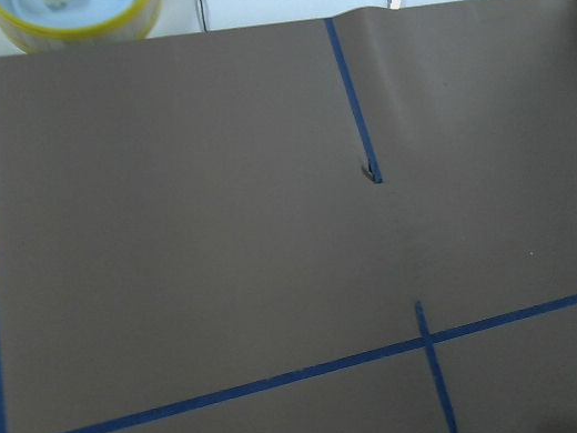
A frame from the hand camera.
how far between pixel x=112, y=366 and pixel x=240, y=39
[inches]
14.9 in
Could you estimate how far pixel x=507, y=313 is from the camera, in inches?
21.2 in
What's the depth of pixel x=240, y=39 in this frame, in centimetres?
59.6 cm
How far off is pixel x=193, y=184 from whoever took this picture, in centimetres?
53.3 cm
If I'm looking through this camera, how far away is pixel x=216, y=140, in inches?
21.8 in
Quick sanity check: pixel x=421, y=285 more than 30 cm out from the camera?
yes
